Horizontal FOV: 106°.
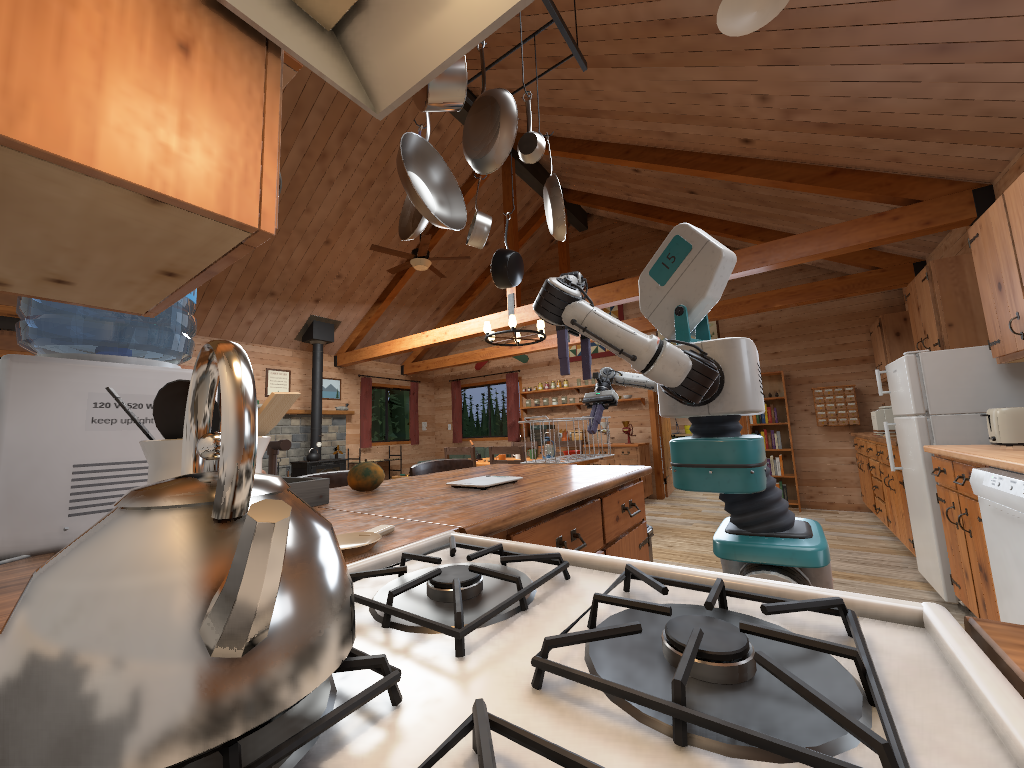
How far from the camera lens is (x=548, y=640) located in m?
0.284

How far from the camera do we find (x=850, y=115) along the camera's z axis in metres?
2.469

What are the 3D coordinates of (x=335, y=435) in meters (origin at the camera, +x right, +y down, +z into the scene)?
(-2.991, 0.873, 6.575)

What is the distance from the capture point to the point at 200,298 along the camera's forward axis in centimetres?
483.4

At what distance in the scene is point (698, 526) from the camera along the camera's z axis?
4149 millimetres

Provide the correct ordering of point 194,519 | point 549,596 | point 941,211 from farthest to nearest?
point 941,211, point 549,596, point 194,519

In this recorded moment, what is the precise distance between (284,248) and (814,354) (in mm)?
6745

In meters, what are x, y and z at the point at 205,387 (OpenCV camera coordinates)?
(-0.241, 0.003, 0.305)

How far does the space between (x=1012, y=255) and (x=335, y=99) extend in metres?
5.082

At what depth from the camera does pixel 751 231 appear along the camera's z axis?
4550 mm

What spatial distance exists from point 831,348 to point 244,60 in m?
6.034

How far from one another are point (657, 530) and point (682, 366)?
12.641ft

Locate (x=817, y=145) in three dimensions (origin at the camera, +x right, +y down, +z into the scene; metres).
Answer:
(2.243, -1.751, 2.849)

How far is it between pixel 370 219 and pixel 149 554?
5.610 m

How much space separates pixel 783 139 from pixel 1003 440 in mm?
2393

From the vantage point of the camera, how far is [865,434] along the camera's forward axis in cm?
396.6

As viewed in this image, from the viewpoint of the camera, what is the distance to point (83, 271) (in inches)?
21.47

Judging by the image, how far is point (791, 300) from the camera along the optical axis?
426.9 cm

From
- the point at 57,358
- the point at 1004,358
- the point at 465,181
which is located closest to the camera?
the point at 57,358

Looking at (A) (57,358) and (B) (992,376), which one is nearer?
(A) (57,358)

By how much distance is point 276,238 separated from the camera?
4684mm

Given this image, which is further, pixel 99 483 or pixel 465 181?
pixel 465 181

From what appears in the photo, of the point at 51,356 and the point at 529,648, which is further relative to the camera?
the point at 51,356
